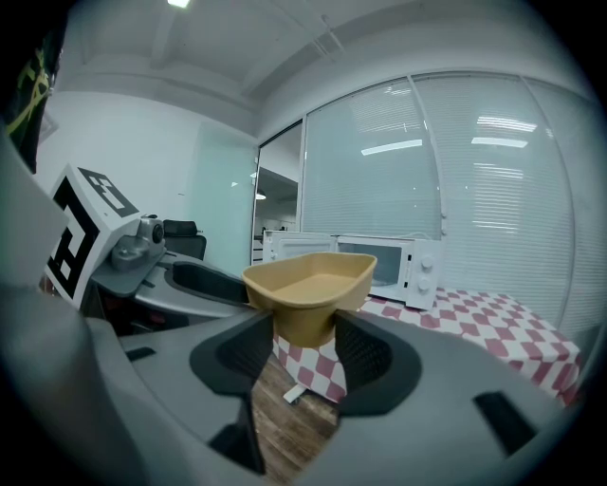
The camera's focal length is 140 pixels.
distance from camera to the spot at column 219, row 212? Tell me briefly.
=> The spot at column 219, row 212 sits about 5.3 ft away.
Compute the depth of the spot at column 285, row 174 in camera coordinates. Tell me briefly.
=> The spot at column 285, row 174 sits about 5.9 ft away.
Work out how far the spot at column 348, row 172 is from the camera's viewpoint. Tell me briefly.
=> Roughly 3.4 ft.
